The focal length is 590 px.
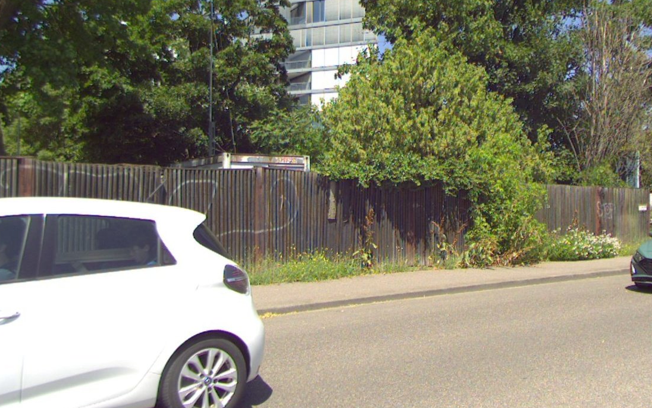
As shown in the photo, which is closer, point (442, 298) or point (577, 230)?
point (442, 298)

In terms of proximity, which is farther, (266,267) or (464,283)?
(464,283)

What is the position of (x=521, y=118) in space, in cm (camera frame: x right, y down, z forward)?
(701, -293, 2083)

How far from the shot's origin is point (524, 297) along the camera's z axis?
31.0 feet

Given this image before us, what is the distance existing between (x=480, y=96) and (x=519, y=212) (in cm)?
613

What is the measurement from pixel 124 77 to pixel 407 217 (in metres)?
19.2

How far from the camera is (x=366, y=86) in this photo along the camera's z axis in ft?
55.0

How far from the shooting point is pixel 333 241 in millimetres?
12139

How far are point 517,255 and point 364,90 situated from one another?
21.5 ft

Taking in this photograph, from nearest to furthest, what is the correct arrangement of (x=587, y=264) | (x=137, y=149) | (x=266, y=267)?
(x=266, y=267) < (x=587, y=264) < (x=137, y=149)

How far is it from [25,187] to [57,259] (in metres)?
5.26

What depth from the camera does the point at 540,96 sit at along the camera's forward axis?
2504cm

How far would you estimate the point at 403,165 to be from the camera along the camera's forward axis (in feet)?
42.3

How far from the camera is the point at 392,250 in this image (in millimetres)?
13108

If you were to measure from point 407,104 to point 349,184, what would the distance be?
5.39m

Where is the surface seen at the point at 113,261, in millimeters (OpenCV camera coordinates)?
(-1519, 397, 4230)

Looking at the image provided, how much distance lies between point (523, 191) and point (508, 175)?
0.54 meters

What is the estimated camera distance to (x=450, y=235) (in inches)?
562

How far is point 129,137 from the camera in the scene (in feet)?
106

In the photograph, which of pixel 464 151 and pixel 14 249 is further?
pixel 464 151

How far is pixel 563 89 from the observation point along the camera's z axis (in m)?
20.5

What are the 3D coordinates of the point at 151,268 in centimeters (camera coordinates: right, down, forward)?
(-117, 42, 398)

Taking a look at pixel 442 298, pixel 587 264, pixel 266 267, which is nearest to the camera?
pixel 266 267
